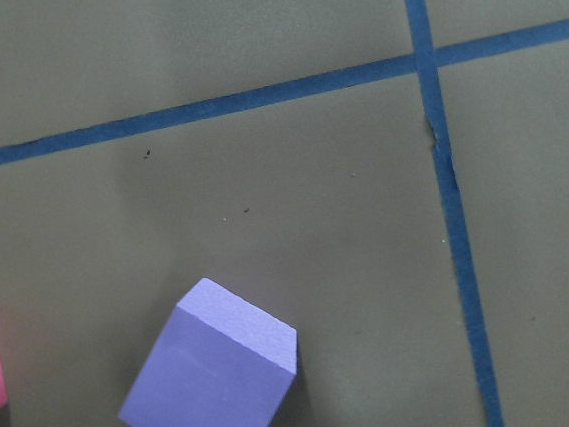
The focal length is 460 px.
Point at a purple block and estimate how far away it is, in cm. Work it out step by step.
Position in the image: (212, 384)
Opposite edges: (154, 345), (275, 411)
Size in the image = √((275 - 154)² + (411 - 345)²) = 138 px
Physical size ≈ 6.0 cm
Depth = focal length · physical size / size in the image = 460 · 6.0 / 138 = 20.0 cm
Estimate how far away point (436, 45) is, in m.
0.245
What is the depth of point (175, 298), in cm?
26.7
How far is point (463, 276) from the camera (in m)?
0.250
